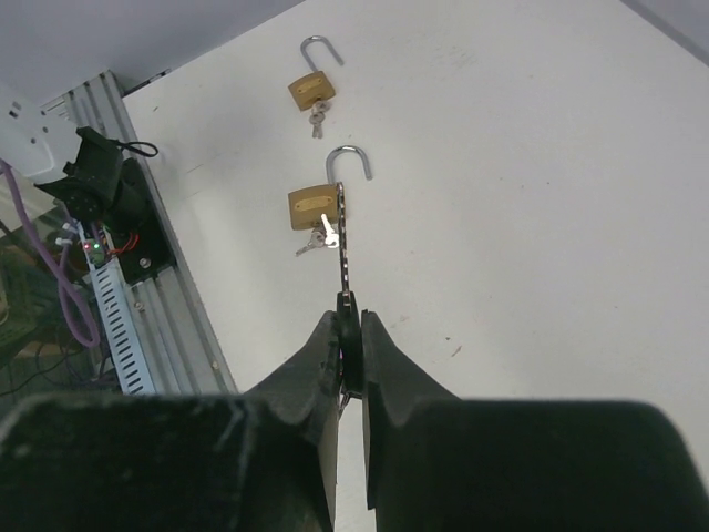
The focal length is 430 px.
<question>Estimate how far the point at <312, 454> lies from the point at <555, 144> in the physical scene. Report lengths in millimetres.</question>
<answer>573</answer>
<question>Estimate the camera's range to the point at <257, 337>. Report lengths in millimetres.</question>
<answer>504</answer>
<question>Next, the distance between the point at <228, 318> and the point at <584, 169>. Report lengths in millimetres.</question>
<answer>465</answer>
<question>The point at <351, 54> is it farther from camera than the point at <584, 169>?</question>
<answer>Yes</answer>
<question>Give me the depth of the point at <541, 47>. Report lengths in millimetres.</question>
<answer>595</answer>
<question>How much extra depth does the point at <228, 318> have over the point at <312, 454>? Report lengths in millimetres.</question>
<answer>467</answer>
